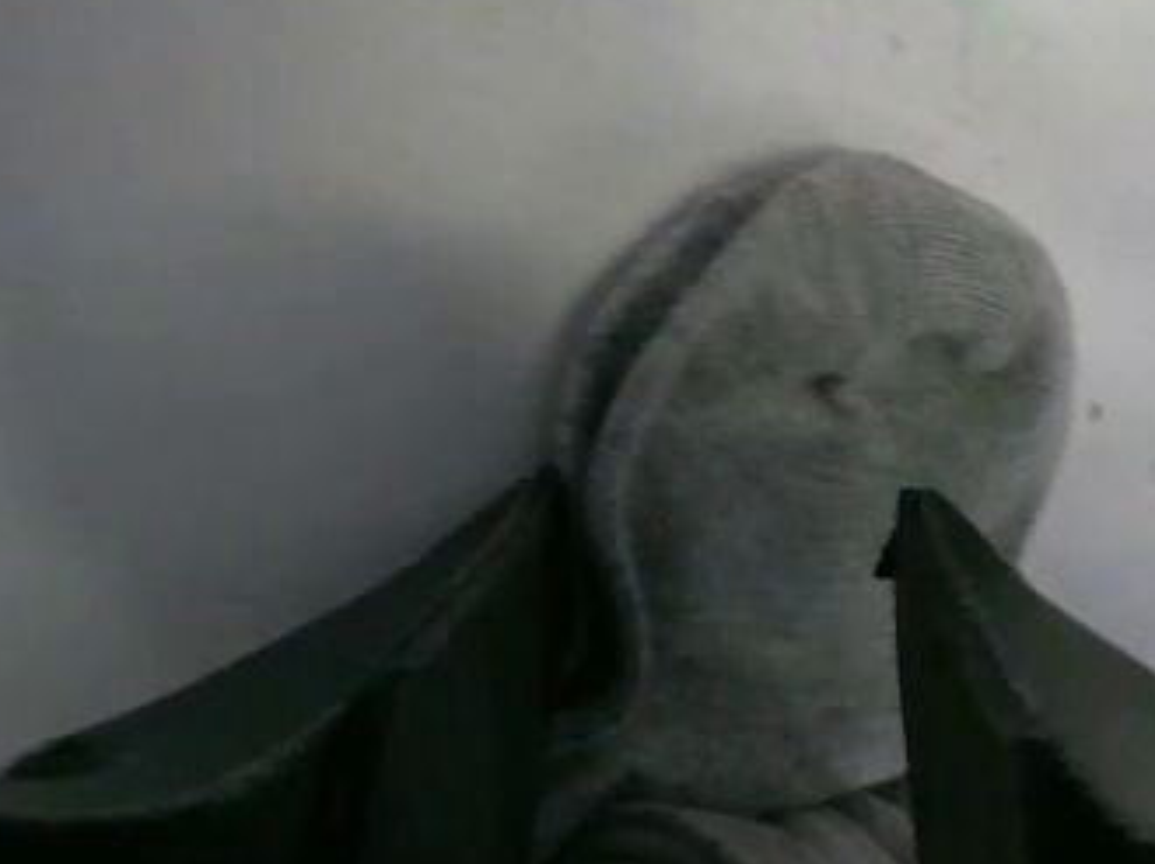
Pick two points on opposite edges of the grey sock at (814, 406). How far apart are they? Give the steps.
Real size ≈ 7.8 cm
Opposite edges: (800, 807), (823, 154)
Size in pixels = √((823 - 800)² + (807 - 154)²) = 653 px
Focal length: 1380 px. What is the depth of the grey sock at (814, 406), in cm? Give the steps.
Depth = focal length · real size / size in pixels = 1380 · 7.8 / 653 = 16.5 cm
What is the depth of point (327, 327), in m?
0.130
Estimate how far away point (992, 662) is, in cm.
9.4
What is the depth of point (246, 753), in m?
0.076
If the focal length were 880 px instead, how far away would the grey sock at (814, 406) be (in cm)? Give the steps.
Depth = focal length · real size / size in pixels = 880 · 7.8 / 653 = 10.5 cm
